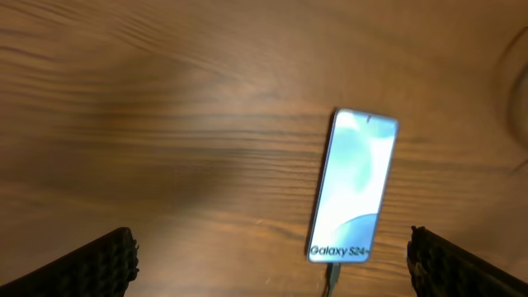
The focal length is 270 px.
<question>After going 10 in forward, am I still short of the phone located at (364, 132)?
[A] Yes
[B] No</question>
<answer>[B]</answer>
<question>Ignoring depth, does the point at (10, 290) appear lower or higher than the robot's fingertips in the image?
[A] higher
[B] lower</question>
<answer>[B]</answer>
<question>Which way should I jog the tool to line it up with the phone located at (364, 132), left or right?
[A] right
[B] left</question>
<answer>[A]</answer>
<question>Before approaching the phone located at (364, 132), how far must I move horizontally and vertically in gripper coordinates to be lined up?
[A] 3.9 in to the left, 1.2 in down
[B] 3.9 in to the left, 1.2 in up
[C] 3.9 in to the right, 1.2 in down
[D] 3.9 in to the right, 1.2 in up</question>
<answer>[C]</answer>
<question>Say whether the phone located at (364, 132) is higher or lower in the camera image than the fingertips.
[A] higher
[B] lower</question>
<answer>[A]</answer>
